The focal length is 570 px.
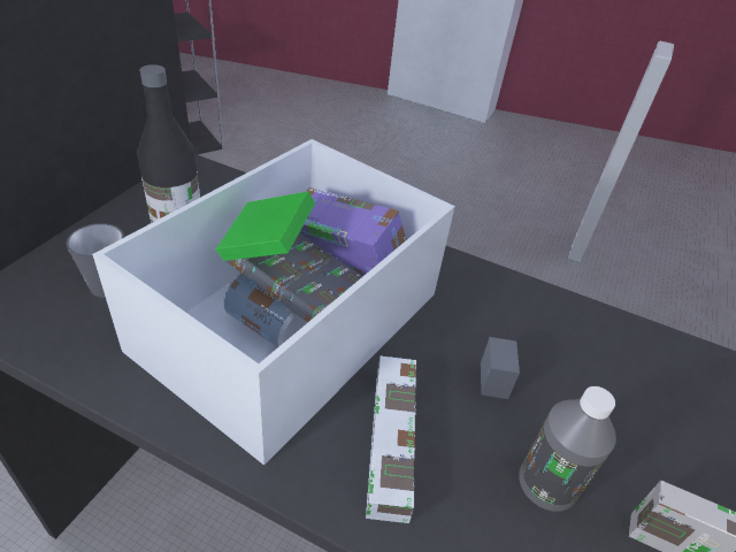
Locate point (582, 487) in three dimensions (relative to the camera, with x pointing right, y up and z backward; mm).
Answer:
(232, -229, -613)

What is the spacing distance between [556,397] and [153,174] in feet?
2.054

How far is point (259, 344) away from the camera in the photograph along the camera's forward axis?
0.783 metres

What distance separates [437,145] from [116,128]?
188.9cm

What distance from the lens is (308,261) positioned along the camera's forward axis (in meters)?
0.786

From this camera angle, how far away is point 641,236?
7.378 ft

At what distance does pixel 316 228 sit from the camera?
2.643 ft

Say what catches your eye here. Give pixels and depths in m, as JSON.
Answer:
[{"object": "block", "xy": [499, 368], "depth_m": 0.721}, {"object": "box", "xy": [353, 230], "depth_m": 0.784}, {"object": "bottle", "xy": [569, 450], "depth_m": 0.571}]

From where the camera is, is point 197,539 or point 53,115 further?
point 197,539

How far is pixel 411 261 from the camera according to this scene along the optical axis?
740 mm

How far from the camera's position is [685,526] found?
1.905 ft

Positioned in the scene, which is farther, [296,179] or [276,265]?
[296,179]

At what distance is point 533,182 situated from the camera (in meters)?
2.480

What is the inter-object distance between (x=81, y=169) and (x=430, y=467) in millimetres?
713

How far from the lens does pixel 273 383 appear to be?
0.575 metres

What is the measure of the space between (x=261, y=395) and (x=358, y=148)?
2.107m

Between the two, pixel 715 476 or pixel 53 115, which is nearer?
pixel 715 476

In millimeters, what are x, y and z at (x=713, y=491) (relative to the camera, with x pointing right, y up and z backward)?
(417, -260, -682)
